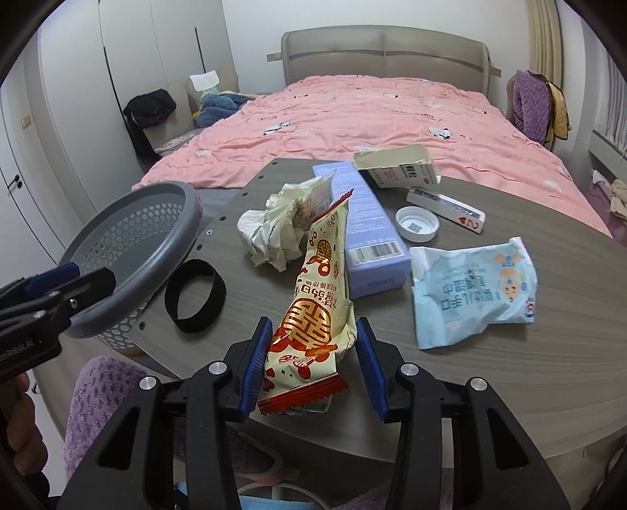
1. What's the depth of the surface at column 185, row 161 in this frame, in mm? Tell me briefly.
Measured from the camera, the surface at column 185, row 161 is 724 mm away.
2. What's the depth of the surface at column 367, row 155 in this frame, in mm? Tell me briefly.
Measured from the camera, the surface at column 367, row 155 is 231 mm away.
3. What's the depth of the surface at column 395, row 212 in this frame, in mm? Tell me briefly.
Measured from the camera, the surface at column 395, row 212 is 228 mm away.
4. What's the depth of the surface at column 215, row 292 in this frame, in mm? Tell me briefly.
Measured from the camera, the surface at column 215, row 292 is 168 mm away.
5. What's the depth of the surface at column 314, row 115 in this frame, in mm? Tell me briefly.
Measured from the camera, the surface at column 314, row 115 is 815 mm away.
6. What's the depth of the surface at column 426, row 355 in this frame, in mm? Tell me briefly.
Measured from the camera, the surface at column 426, row 355 is 133 mm away.
